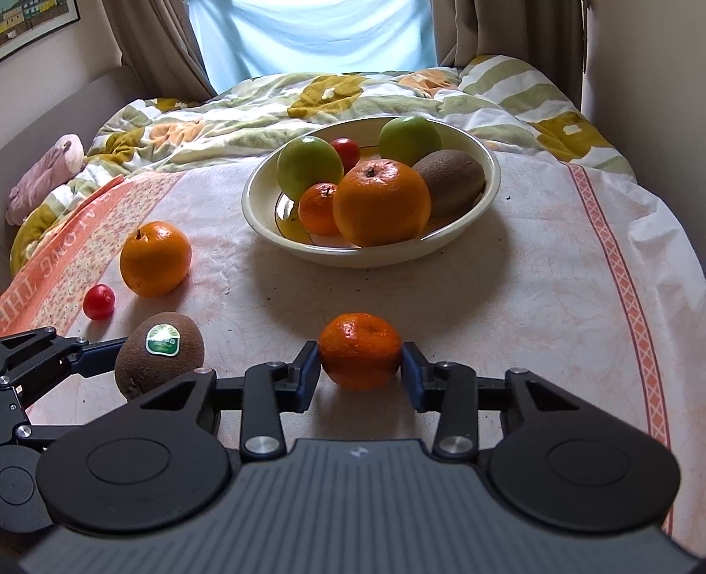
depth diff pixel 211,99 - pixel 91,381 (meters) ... 1.191
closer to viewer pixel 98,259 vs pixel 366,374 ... pixel 366,374
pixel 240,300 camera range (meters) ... 0.213
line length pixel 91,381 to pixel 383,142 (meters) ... 0.303
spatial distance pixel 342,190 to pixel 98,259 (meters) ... 0.300
